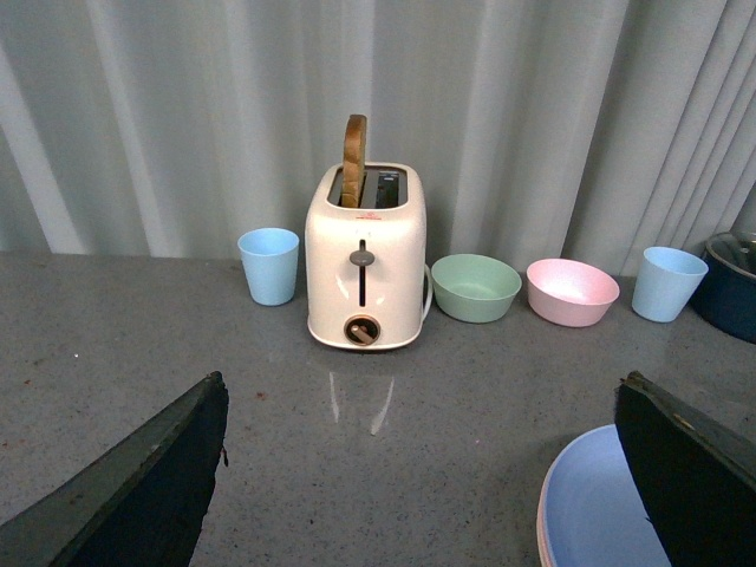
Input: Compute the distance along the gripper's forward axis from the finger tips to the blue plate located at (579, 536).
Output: 13.5 centimeters more.
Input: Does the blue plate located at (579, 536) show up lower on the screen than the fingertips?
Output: Yes.
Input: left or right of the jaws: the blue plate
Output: Right, judging by the image.
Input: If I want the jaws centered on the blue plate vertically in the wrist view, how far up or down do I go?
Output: It's 26.8 centimeters down.
